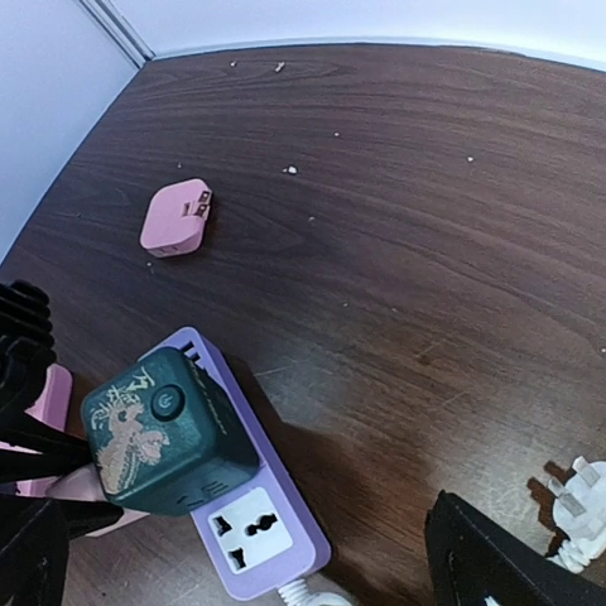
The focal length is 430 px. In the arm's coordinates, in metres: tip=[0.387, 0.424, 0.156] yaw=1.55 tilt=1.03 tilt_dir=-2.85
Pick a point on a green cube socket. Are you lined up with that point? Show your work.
Green cube socket: pixel (168, 441)
Where the gripper would land if it went straight down: (368, 523)
Offset right in the image ≈ -0.053 m
Offset up in the image ≈ 0.034 m
Image right, in the arm's axes = (cos(yaw), sin(yaw)) = (cos(1.55), sin(1.55)) = (0.021, 1.000)
Image up, in the arm's axes = (-sin(yaw), cos(yaw)) = (-1.000, 0.021)
Move = offset right × image right + offset up × image up = -0.053 × (0.021, 1.000) + 0.034 × (-1.000, 0.021) = (-0.035, -0.052) m
Target = tip + move = (0.387, 0.424) + (-0.035, -0.052) = (0.352, 0.372) m
Distance to move = √((-0.035)² + (-0.052)²) = 0.063 m
Lined up (within 0.02 m)? 0.063 ≥ 0.02, so no
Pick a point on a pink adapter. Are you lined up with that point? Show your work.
Pink adapter: pixel (177, 215)
Where the gripper would land if it went straight down: (368, 523)
Offset right in the image ≈ -0.117 m
Offset up in the image ≈ 0.237 m
Image right, in the arm's axes = (cos(yaw), sin(yaw)) = (cos(1.55), sin(1.55)) = (0.021, 1.000)
Image up, in the arm's axes = (-sin(yaw), cos(yaw)) = (-1.000, 0.021)
Move = offset right × image right + offset up × image up = -0.117 × (0.021, 1.000) + 0.237 × (-1.000, 0.021) = (-0.239, -0.112) m
Target = tip + move = (0.387, 0.424) + (-0.239, -0.112) = (0.148, 0.312) m
Distance to move = √((-0.239)² + (-0.112)²) = 0.264 m
Lined up (within 0.02 m)? 0.264 ≥ 0.02, so no
